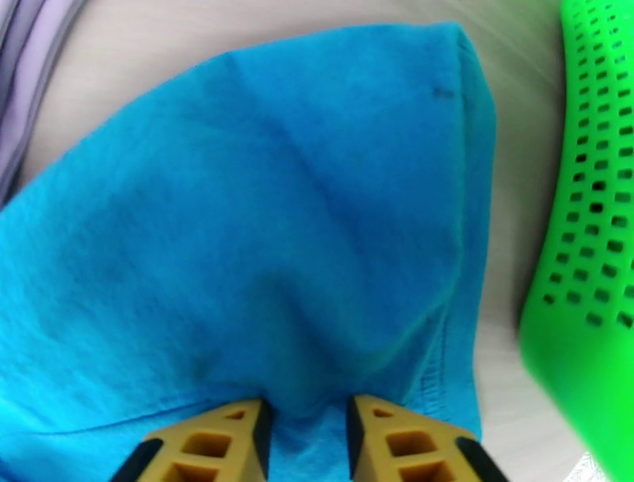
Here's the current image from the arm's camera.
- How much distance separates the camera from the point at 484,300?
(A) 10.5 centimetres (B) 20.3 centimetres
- A
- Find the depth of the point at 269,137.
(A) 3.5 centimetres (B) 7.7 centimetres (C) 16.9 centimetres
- B
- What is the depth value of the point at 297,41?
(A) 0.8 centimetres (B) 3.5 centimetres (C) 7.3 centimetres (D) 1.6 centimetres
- C
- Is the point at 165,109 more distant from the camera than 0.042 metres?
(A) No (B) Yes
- B
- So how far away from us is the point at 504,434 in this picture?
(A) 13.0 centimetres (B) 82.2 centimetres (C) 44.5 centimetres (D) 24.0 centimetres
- A
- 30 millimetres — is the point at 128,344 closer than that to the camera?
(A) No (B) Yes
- A
